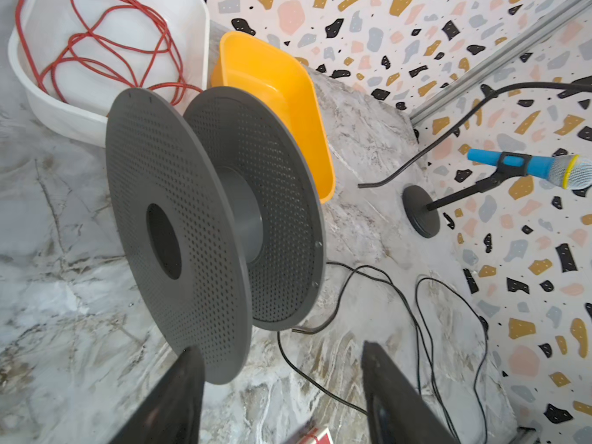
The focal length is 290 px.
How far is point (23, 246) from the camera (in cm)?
24.6
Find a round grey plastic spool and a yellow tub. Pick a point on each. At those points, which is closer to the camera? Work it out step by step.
Round grey plastic spool: pixel (248, 142), depth ≈ 21.2 cm
Yellow tub: pixel (256, 68), depth ≈ 47.2 cm
Comparison: 21.2 < 47.2
Closer to the camera: round grey plastic spool
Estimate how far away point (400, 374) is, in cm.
8.0
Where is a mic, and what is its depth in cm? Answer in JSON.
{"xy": [570, 171], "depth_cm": 44.8}
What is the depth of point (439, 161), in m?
0.813
